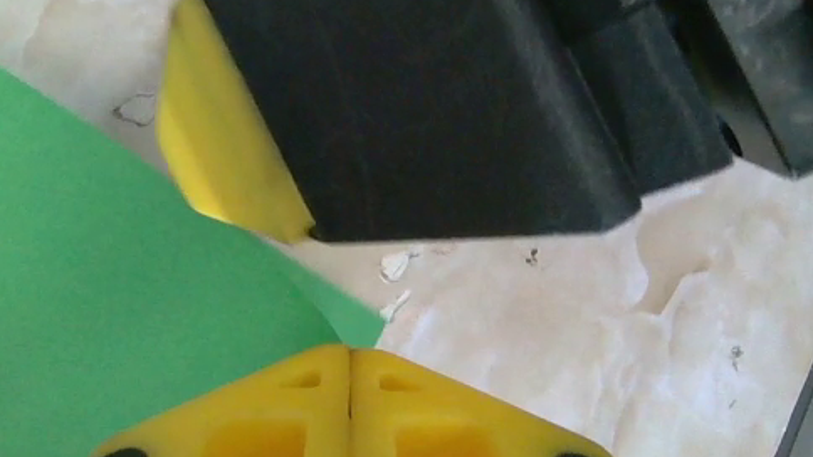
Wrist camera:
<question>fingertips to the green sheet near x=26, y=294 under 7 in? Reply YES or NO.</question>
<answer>YES</answer>
